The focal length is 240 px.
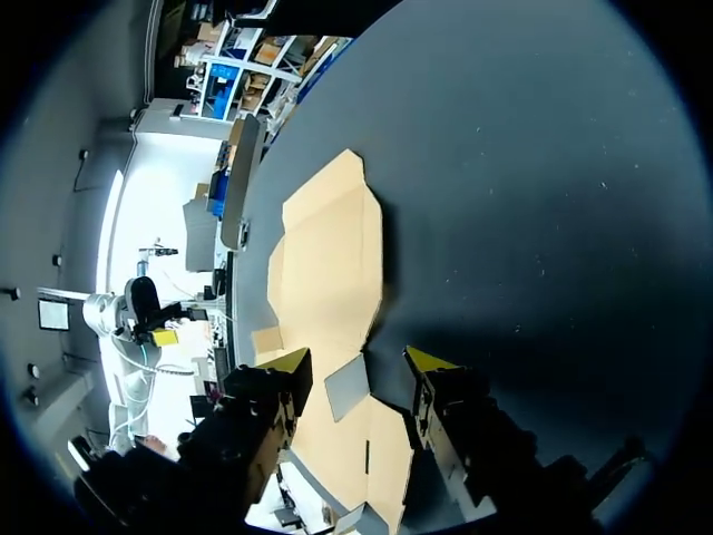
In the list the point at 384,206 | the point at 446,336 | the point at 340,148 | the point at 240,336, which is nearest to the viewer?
the point at 446,336

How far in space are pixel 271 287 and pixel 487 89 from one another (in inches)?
14.18

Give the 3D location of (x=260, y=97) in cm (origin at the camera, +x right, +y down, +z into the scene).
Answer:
(-125.5, -215.9, 220.3)

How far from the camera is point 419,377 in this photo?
7.8 centimetres

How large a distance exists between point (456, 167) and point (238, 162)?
6.927 ft

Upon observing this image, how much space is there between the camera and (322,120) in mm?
281

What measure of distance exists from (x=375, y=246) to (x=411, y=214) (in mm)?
35

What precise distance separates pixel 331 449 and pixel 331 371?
106 millimetres

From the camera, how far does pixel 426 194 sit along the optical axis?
14.0 cm

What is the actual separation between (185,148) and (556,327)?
3.98 meters

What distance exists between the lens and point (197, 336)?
259.2 cm

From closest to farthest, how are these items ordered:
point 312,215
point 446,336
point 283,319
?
point 446,336
point 312,215
point 283,319

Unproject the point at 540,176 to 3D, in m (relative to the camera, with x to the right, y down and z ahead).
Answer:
(0.087, -0.044, 0.081)

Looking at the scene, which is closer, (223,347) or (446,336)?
(446,336)

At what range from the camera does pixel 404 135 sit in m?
0.16

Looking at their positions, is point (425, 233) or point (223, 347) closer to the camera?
point (425, 233)

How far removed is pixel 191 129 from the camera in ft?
7.62

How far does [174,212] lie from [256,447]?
362.5 cm

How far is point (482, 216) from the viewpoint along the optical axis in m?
0.11

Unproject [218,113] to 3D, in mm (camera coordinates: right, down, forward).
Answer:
(-1984, -2189, 2340)

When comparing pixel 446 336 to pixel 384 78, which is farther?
pixel 384 78

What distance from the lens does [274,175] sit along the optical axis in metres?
0.44

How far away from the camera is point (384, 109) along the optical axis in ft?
0.58
